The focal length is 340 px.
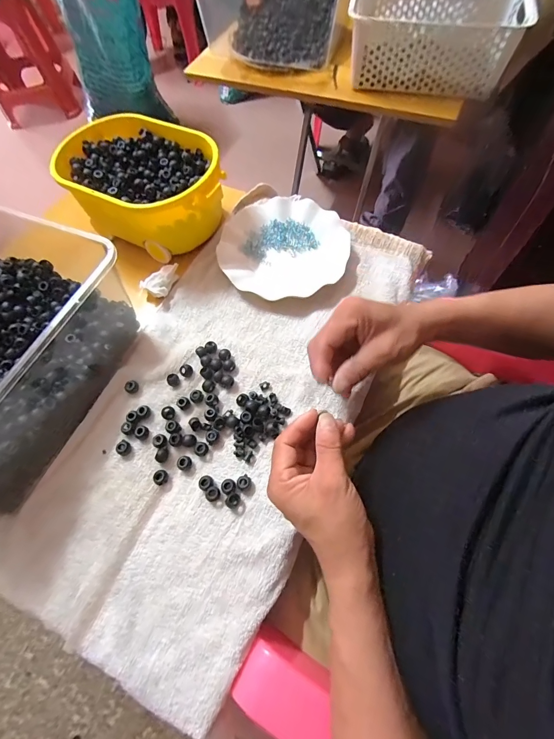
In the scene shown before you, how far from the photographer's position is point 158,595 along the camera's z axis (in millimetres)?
325

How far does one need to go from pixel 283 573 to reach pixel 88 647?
190mm

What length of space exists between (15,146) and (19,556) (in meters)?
2.191

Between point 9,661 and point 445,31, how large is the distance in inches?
58.46

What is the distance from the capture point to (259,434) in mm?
380

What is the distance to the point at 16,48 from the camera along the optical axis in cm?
162.2

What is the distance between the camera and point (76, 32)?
1.170 m

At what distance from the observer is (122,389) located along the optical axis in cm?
41.6

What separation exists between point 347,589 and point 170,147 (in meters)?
0.585

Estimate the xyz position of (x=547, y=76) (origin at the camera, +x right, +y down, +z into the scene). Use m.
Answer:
(0.506, -0.549, 0.635)

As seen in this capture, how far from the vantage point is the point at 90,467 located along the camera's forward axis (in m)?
0.387

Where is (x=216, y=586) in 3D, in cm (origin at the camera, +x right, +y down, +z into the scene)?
(-5.8, 20.9, 32.6)

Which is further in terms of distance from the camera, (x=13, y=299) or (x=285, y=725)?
(x=13, y=299)

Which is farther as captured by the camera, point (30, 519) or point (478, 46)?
point (478, 46)

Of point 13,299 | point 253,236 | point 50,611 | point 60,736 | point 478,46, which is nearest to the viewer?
point 50,611

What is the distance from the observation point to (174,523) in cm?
35.2

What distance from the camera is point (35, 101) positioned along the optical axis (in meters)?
1.604

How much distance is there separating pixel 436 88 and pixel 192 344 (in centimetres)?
70.1

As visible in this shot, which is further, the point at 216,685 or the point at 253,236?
the point at 253,236

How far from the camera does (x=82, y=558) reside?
0.345 meters

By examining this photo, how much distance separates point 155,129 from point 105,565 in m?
0.573

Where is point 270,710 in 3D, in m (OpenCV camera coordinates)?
(-0.006, 0.293, 0.292)

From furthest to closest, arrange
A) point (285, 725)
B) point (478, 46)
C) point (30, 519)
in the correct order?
point (478, 46) > point (30, 519) > point (285, 725)
